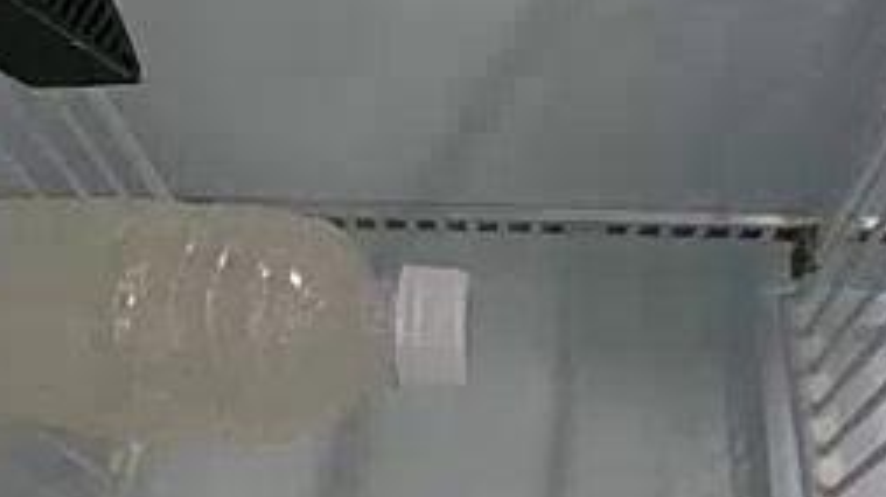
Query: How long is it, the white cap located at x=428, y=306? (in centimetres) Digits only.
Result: 2.8
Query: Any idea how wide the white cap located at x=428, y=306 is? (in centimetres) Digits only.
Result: 1.7
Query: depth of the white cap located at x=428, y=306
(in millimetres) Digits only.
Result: 179
